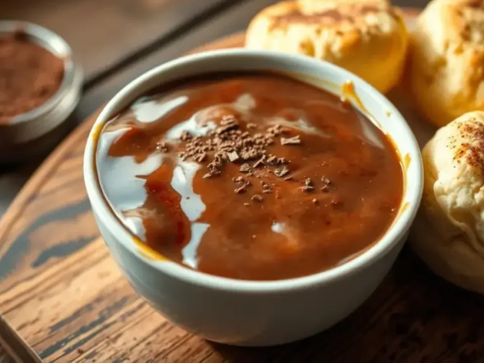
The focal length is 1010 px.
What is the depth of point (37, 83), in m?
0.488
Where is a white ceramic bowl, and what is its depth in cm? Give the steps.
Position in the image: (259, 298)
Edge pixels: (186, 329), (359, 79)
Apparent span = sqrt((359 - 186)^2 + (329 - 79)^2) = 304 px
Actual span ≈ 10.2 cm
Depth = focal length * actual span / apparent span = 1010 * 10.2 / 304 = 33.9 cm
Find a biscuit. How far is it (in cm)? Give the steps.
Position in the image: (337, 32)
Edge pixels: (255, 17), (407, 45)
Apparent span = sqrt((407 - 255)^2 + (45 - 17)^2) = 155 px
Actual span ≈ 6.4 cm
Depth = focal length * actual span / apparent span = 1010 * 6.4 / 155 = 41.7 cm
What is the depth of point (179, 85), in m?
0.397
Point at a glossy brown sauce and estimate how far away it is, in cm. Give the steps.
Position in the image: (275, 194)
Edge pixels: (96, 160), (401, 192)
Apparent span = sqrt((401 - 96)^2 + (192 - 160)^2) = 307 px
Actual span ≈ 10.8 cm
Depth = focal length * actual span / apparent span = 1010 * 10.8 / 307 = 35.5 cm
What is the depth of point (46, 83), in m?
0.487
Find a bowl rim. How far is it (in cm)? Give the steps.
Position in the image: (239, 284)
Edge pixels: (83, 163), (418, 199)
Apparent span = sqrt((418 - 83)^2 + (199 - 163)^2) = 337 px
Actual span ≈ 11.4 cm
Depth = focal length * actual span / apparent span = 1010 * 11.4 / 337 = 34.2 cm
